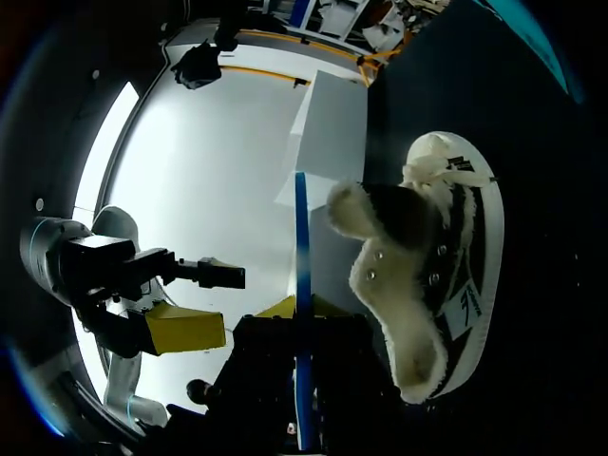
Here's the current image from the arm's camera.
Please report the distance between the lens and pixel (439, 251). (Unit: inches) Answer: 3.9 inches from the camera.
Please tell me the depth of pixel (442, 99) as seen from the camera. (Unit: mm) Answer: Depth: 182 millimetres.
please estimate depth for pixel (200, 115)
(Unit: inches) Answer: Roughly 54.5 inches.
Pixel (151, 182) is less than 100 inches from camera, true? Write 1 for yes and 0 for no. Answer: 1
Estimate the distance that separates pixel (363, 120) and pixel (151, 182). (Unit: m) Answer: Somewhere around 1.673 metres.
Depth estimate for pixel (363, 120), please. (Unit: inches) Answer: Depth: 15.9 inches.
